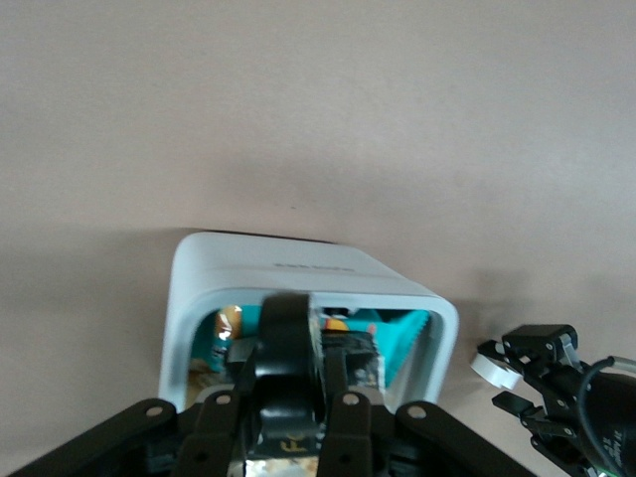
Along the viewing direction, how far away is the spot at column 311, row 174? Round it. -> Approx. 28 cm.
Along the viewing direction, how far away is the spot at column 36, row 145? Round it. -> Approx. 21 cm.
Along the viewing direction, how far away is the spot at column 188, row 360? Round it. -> Approx. 15 cm.
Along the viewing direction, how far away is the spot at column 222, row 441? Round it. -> Approx. 9 cm.
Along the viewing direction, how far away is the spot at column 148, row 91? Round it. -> Approx. 23 cm.
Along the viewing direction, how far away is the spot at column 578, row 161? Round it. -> Approx. 37 cm.
